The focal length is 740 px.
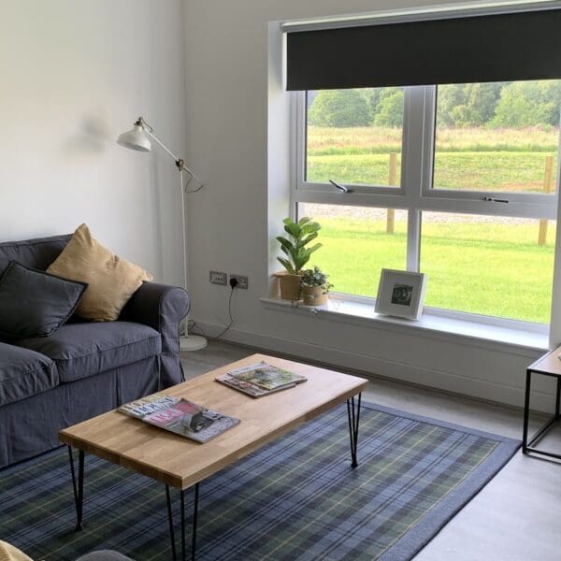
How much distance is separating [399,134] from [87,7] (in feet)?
6.43

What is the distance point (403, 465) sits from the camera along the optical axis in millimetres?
3186

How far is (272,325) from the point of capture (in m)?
4.81

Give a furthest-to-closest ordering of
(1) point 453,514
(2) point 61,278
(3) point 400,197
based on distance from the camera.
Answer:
(3) point 400,197 → (2) point 61,278 → (1) point 453,514

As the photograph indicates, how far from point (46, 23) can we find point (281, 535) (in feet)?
9.87

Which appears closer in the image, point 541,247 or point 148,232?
point 541,247

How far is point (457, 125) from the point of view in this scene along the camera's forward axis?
4.13 m

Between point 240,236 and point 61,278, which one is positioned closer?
point 61,278

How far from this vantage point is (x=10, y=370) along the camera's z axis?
3078mm

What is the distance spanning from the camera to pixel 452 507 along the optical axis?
2830mm

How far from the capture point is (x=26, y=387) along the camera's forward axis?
123 inches

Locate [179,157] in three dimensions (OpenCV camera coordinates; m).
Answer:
(-0.68, -0.83, 4.98)

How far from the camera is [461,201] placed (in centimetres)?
414

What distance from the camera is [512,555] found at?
252 cm

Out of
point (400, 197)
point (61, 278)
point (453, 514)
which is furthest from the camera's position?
point (400, 197)

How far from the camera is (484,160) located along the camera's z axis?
13.3 ft

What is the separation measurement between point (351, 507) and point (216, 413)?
0.65 m

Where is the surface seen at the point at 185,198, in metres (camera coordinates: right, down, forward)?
(-0.65, -0.56, 5.07)

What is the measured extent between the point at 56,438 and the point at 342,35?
276cm

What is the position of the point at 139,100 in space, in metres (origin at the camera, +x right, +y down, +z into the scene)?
(-0.89, -1.14, 4.65)

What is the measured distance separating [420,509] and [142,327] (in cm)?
167

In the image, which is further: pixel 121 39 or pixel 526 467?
pixel 121 39

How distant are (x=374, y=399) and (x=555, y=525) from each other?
1.38 meters
